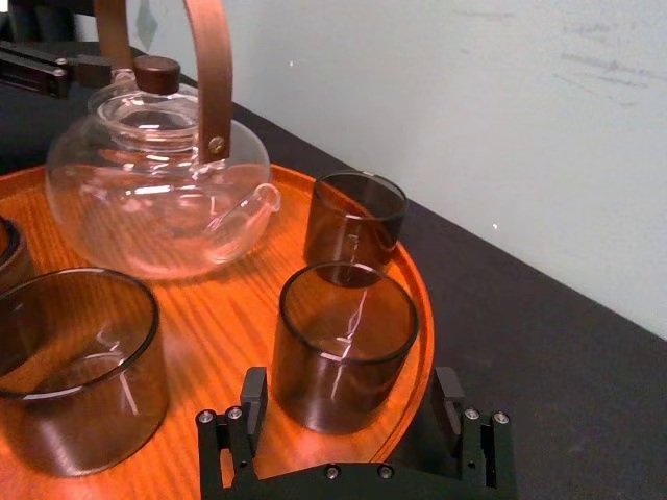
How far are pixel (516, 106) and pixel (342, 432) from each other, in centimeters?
Roughly 28.8 centimetres
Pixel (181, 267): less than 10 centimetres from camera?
No
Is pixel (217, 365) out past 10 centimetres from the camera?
Yes
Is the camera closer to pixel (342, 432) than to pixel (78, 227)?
Yes
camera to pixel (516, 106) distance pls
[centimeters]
Roughly 33.5 centimetres
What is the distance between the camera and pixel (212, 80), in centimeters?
Roughly 20.2 centimetres
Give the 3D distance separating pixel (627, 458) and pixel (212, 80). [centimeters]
Roughly 29.8 centimetres
